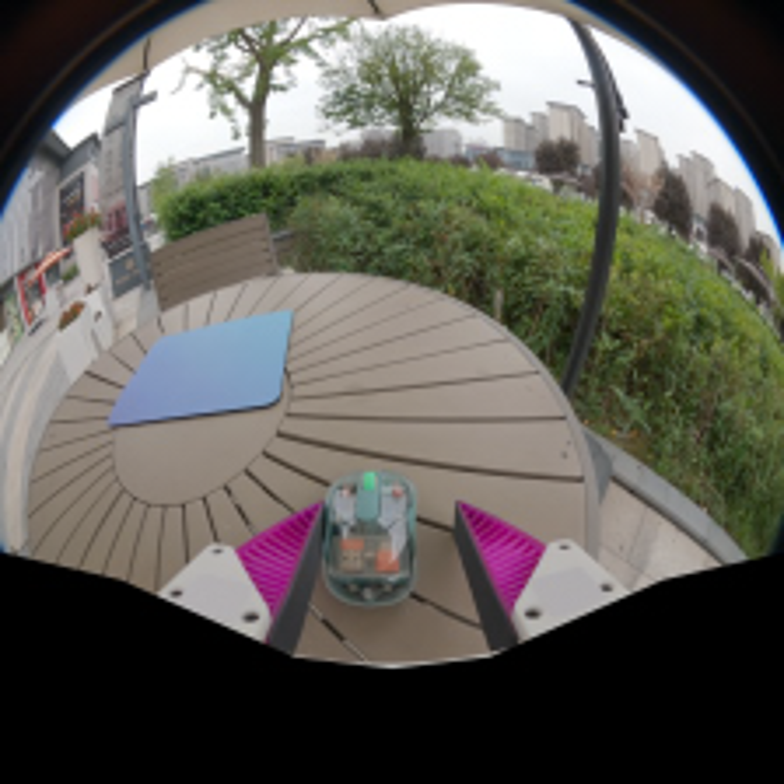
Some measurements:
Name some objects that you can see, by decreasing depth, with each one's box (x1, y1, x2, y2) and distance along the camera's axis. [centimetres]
- brown wooden chair: [150, 214, 280, 312], 84.4 cm
- blue mouse pad: [108, 312, 294, 427], 33.8 cm

